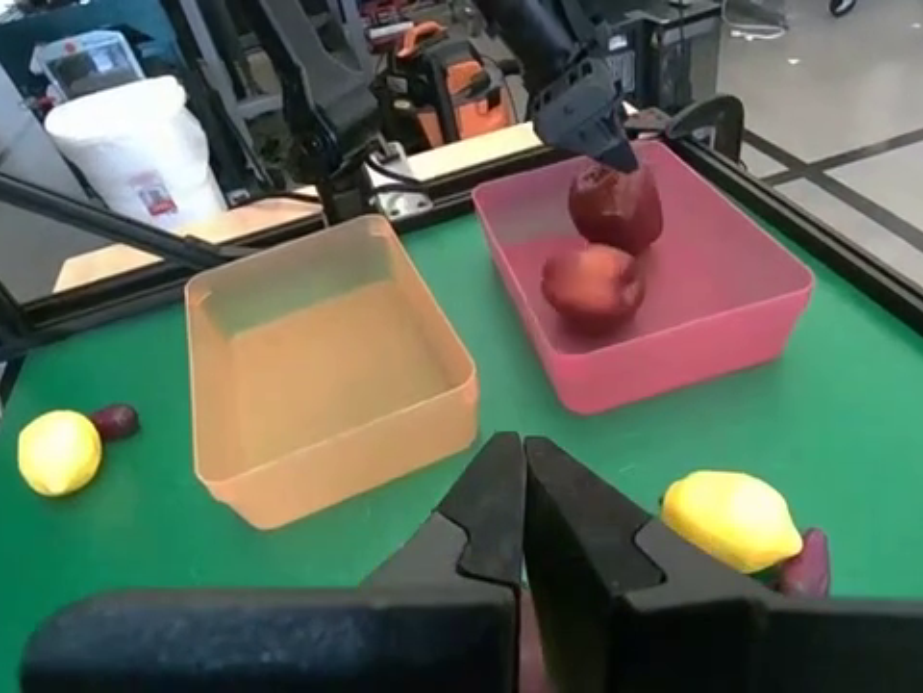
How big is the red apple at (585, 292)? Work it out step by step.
Actual size ≈ 7.0 cm
Edge pixels: (550, 304), (642, 273)
Size in pixels = √((642 − 550)² + (304 − 273)²) = 97 px
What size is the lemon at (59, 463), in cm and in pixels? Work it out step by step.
Actual size ≈ 6.3 cm
Edge pixels: (59, 410), (59, 495)
Size in pixels = 495 − 410 = 85 px
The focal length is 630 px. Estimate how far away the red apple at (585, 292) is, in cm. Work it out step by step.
Depth = focal length × actual size / size in pixels = 630 × 7.0 / 97 = 45.5 cm
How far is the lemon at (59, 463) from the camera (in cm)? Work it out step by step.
Depth = focal length × actual size / size in pixels = 630 × 6.3 / 85 = 46.7 cm
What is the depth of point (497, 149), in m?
0.78
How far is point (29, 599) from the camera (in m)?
0.41
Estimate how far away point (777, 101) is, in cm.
270.0
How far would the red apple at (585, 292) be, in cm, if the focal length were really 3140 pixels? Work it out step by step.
Depth = focal length × actual size / size in pixels = 3140 × 7.0 / 97 = 226.6 cm
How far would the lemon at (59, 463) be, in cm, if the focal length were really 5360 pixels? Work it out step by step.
Depth = focal length × actual size / size in pixels = 5360 × 6.3 / 85 = 397.3 cm
